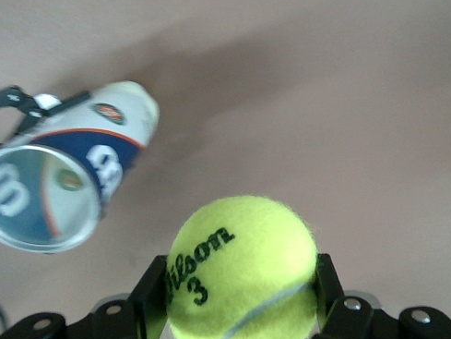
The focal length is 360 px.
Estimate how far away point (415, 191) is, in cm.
47.3
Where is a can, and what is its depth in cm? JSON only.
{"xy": [41, 190], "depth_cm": 26.5}
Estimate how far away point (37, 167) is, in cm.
26.2
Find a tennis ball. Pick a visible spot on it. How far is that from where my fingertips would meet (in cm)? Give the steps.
Where the fingertips would meet: pixel (242, 269), depth ≈ 16.4 cm
Tennis ball: pixel (242, 258), depth ≈ 12.4 cm
Ahead = object depth − fingertip depth = 12.4 − 16.4 = -4.0 cm
Right of the fingertips ≈ 0.2 cm
Down from the fingertips ≈ -1.8 cm
Total distance = √(ahead² + right² + down²) = √((-4.0)² + 0.2² + (-1.8)²) = 4.4 cm
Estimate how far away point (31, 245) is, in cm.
25.0
